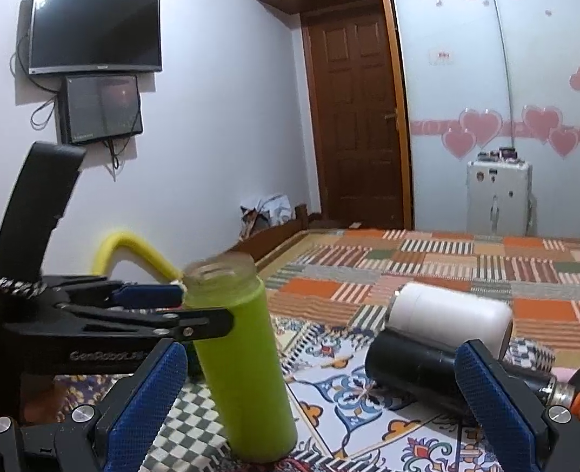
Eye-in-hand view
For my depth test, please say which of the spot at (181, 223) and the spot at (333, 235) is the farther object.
spot at (181, 223)

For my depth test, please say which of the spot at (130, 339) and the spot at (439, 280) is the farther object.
spot at (439, 280)

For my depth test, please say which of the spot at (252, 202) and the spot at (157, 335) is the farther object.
spot at (252, 202)

